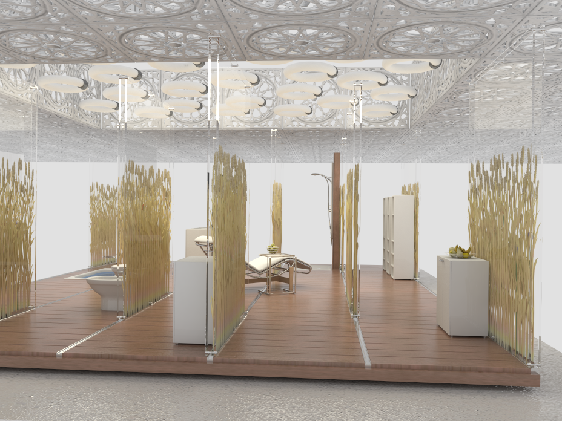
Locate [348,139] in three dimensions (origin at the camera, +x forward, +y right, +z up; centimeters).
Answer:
(721, 91, 95)

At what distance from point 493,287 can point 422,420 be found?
1909 millimetres

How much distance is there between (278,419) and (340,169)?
26.8 feet

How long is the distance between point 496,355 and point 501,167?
1.63 meters

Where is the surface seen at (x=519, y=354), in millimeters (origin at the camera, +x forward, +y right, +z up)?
(4271, 1896, -1149)

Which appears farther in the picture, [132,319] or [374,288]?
[374,288]

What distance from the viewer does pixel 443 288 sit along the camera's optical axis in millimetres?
5347

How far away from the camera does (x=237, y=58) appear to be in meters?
5.69

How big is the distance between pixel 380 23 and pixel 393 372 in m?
2.88

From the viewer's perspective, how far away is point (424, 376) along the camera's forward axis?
13.4ft

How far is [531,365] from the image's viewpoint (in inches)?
161

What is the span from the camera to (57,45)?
5.32m

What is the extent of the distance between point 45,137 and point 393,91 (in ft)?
26.4

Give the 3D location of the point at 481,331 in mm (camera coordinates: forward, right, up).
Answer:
(5066, 1889, -1146)

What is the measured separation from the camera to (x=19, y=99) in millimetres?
5905

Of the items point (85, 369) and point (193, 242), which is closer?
point (85, 369)

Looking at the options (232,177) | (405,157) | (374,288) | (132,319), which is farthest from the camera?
(405,157)

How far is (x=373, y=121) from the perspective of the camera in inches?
413

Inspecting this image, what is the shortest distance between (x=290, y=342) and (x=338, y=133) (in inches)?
272

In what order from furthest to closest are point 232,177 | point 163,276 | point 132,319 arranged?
point 163,276
point 132,319
point 232,177

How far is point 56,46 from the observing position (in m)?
5.33

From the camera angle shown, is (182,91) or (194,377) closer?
(194,377)

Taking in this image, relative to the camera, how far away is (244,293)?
5.80 m
